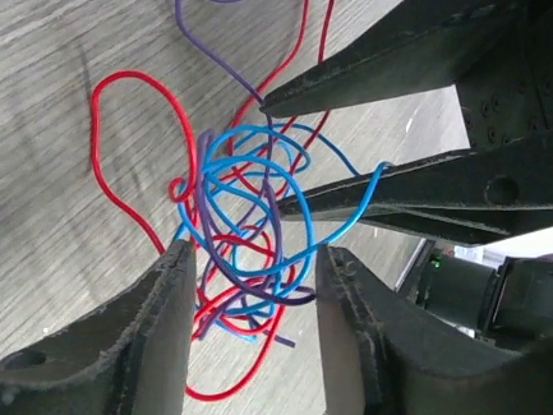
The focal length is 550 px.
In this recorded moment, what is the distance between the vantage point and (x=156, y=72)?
179mm

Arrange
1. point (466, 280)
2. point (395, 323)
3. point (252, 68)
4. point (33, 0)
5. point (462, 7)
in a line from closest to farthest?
point (395, 323) → point (33, 0) → point (462, 7) → point (252, 68) → point (466, 280)

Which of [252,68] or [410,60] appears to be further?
[252,68]

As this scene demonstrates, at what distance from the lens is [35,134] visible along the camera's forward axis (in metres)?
0.146

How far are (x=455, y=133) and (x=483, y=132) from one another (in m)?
0.372

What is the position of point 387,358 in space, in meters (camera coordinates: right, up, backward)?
(0.015, -0.020, -0.073)

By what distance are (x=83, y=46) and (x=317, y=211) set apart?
8.9cm

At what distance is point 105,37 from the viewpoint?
6.20 inches

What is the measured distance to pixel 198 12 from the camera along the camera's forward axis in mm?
188

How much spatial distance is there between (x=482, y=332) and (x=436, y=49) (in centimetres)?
38.2

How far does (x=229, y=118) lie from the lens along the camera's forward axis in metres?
0.220

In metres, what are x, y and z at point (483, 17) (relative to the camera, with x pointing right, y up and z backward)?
(0.061, 0.056, -0.160)

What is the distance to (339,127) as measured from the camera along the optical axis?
31.0 centimetres

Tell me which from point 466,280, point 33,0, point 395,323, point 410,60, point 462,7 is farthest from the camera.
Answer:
point 466,280

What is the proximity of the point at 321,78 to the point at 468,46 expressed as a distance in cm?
4.9

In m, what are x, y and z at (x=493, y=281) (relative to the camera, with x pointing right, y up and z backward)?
(0.196, -0.067, -0.501)

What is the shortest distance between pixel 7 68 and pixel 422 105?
1.162 ft

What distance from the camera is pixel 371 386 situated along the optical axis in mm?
74

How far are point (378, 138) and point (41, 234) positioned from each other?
25.6 cm

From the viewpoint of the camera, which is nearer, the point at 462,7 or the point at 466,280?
the point at 462,7

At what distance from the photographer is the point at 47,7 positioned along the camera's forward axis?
0.457 feet

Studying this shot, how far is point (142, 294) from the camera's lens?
10.2cm

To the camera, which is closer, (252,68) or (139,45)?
(139,45)
